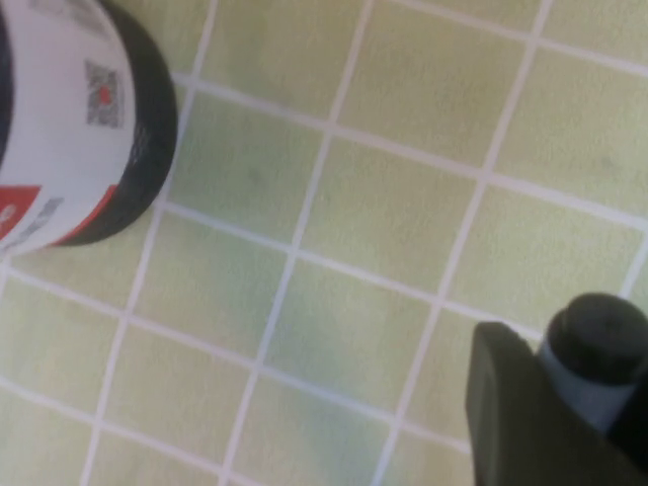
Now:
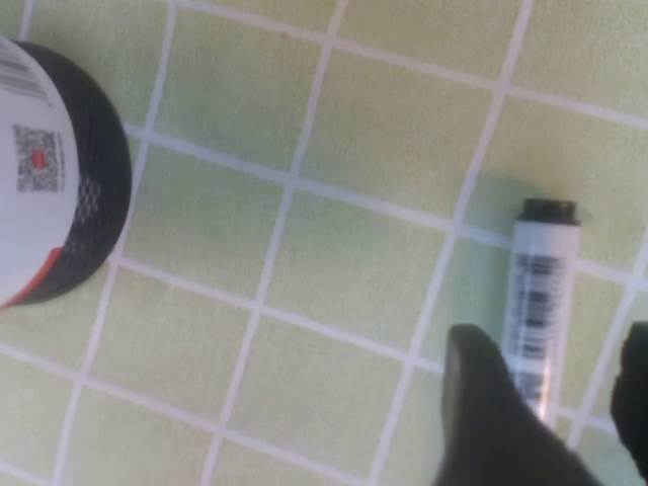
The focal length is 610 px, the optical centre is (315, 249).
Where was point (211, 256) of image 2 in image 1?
[250, 202]
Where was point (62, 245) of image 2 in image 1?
[117, 183]
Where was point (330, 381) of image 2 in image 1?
[362, 321]
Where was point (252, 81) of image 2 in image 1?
[294, 33]
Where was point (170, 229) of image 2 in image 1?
[212, 175]
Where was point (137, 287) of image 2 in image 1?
[180, 230]
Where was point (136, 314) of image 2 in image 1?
[178, 256]
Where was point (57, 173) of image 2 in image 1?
[118, 111]
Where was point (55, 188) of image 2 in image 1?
[115, 125]
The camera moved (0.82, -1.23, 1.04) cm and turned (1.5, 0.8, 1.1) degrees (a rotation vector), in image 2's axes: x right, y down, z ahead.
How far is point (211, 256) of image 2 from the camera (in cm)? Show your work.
Match in image 1: (250, 202)
Lens distortion: small
Without the rotation = (250, 202) rotated by (-1.5, -0.8, -1.1) degrees = (241, 219)
Shift in y = 219 - 256 = -37 px
Pixels from centre = 219 - 249 = -30 px
Depth = (focal length * move down - pixels from centre * move ahead) / shift = (610 * (-1.23) - (-30) * 1.04) / (-37) = (-750.3 - (-31.2)) / (-37) = -719.1 / (-37) = 19.4 cm
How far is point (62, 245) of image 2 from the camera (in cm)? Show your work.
Match in image 1: (117, 183)
Lens distortion: small
Without the rotation = (117, 183) rotated by (-1.5, -0.8, -1.1) degrees = (107, 203)
Shift in x = 107 - 62 = 45 px
Pixels from centre = 107 - 315 = -208 px
Depth = (focal length * move right - pixels from centre * move ahead) / shift = (610 * 0.82 - (-208) * 1.04) / 45 = (500.2 - (-216.32)) / 45 = 716.52 / 45 = 15.9 cm
